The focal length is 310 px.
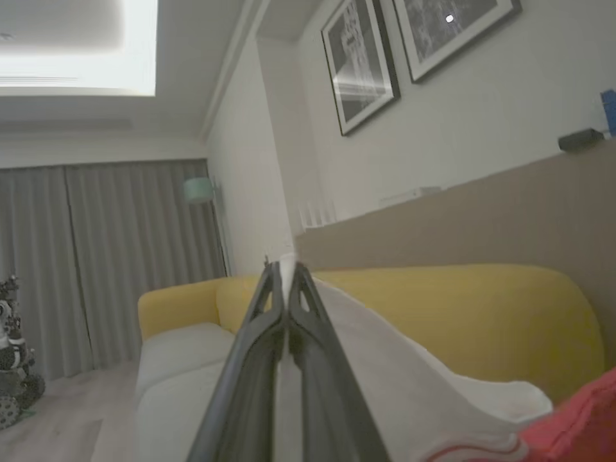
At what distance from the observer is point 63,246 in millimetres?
2806

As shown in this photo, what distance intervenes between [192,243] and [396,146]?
256.8 cm

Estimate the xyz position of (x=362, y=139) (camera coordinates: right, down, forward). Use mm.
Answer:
(281, -472, 1668)

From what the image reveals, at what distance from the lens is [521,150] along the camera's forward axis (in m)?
1.02

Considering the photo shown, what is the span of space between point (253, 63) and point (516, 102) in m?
1.61

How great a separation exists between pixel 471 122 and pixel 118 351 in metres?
3.35

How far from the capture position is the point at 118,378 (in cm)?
234.9

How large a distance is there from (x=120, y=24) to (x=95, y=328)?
2595 mm

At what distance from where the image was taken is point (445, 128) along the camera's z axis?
124.4 centimetres

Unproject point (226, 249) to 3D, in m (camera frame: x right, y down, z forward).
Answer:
(-0.872, 0.201, 3.283)

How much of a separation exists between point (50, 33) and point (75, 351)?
8.605 feet

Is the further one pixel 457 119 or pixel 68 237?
pixel 68 237

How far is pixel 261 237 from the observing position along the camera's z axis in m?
2.33

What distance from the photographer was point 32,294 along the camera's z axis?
261.1 cm

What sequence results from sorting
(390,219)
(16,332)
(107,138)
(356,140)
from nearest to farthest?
(390,219), (356,140), (16,332), (107,138)

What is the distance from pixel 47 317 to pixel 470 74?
11.755ft

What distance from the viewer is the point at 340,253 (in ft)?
4.85

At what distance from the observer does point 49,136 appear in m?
2.88

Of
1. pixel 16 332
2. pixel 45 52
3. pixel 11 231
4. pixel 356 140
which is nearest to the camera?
pixel 356 140

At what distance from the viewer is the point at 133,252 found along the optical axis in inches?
121.17

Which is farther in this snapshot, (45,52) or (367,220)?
(45,52)

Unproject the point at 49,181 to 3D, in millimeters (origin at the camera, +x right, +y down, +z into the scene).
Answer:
(-2537, -496, 2852)

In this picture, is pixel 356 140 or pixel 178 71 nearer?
pixel 356 140
